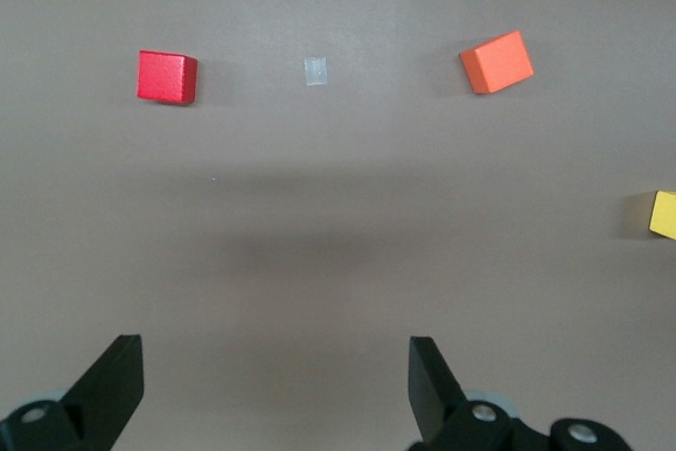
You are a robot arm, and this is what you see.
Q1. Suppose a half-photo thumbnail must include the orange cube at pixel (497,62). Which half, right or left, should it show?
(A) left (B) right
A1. B

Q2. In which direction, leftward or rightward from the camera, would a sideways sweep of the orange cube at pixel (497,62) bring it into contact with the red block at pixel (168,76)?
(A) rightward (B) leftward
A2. B

